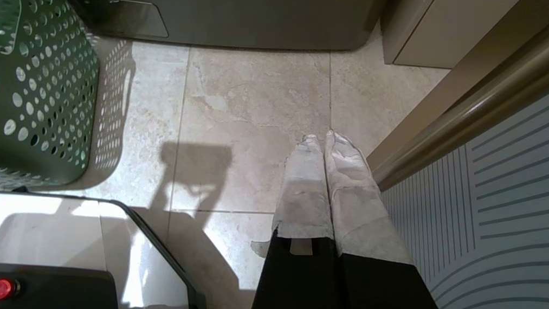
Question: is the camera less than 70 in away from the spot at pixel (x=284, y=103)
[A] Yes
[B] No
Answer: [A]

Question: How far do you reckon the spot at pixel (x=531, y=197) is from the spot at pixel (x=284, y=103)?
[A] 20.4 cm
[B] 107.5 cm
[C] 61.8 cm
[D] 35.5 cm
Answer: [C]

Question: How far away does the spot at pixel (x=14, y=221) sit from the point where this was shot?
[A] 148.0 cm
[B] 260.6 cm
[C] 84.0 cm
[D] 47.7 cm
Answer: [D]

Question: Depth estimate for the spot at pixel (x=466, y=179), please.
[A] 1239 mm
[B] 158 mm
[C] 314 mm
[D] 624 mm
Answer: [C]

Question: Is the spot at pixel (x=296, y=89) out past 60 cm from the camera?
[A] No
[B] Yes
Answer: [B]

